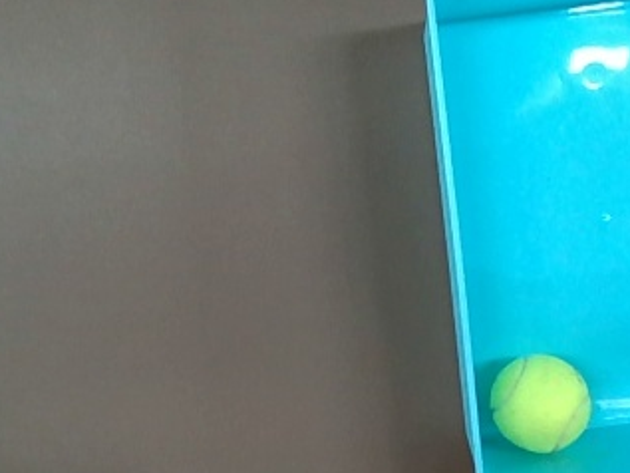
For this image, determine the depth of the spot at pixel (605, 32).
53 centimetres.
Where along the depth axis is the tennis ball at (541, 402), counting from the camera?
49 centimetres.
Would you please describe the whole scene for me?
A bright blue, shiny container sits on the right side of the view, with a yellow-green tennis ball resting inside it near the bottom. The rest of the view is a plain brownish-grey surface, with a soft shadow beside the container.
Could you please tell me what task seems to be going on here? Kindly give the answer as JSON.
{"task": "possibly picking up a ball from a bin or placing it there", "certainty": "low"}
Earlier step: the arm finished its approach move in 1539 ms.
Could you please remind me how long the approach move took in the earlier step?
The approach move took 1539 ms.
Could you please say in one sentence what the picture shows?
The picture shows a yellow-green tennis ball inside a bright blue container on a plain brownish-grey surface.
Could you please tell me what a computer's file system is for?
A file system organises how data is stored, named and found on a storage device.
